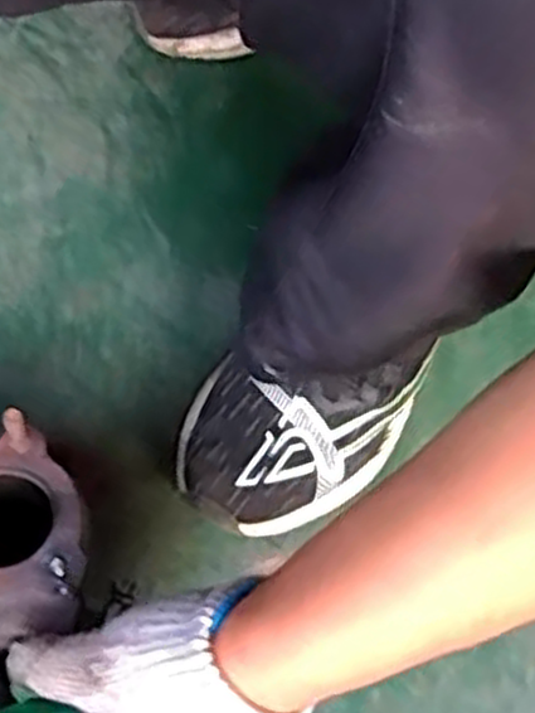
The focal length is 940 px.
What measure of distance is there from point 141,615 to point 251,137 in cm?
37.3

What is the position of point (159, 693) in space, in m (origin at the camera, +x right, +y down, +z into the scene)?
(-0.044, 0.136, 0.369)

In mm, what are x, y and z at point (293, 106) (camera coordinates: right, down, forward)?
(15, -166, 656)

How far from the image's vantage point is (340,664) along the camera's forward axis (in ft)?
1.150

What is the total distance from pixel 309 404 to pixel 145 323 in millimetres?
137

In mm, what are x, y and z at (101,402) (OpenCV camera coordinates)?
(-106, 29, 588)

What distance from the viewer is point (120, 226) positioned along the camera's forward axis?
63.1cm

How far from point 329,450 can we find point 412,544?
19.9cm

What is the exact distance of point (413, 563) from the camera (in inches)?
13.24

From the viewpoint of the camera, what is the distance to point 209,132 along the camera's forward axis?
0.663m

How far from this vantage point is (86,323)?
1.990ft

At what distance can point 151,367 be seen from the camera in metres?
0.602

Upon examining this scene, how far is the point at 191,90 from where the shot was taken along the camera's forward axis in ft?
2.232

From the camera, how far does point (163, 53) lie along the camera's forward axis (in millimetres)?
690

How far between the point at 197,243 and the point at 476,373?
0.201m

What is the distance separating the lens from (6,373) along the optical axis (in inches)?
22.99
